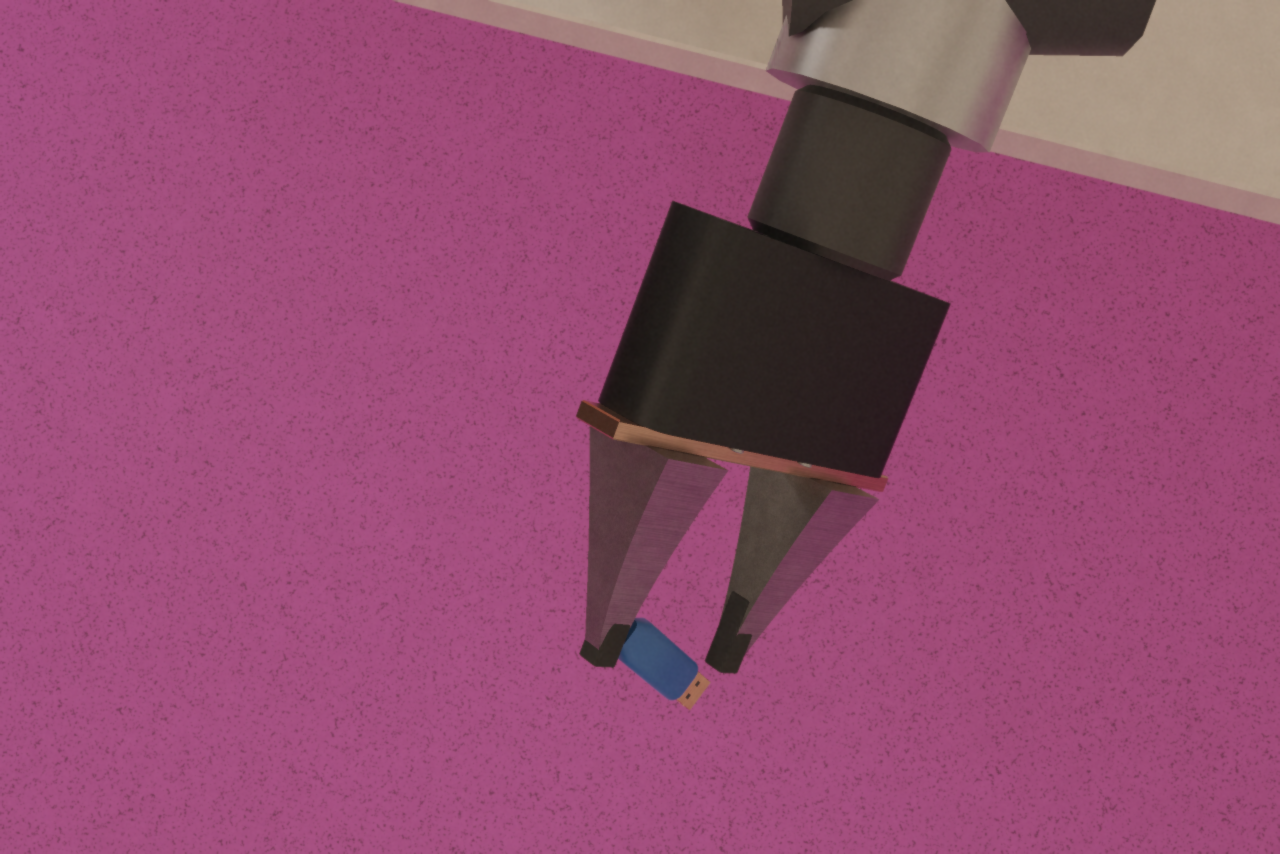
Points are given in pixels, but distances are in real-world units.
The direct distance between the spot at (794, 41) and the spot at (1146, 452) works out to 117.5 centimeters.
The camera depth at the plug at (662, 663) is 49.7 centimeters.
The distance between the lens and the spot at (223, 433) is 156.8 centimeters.
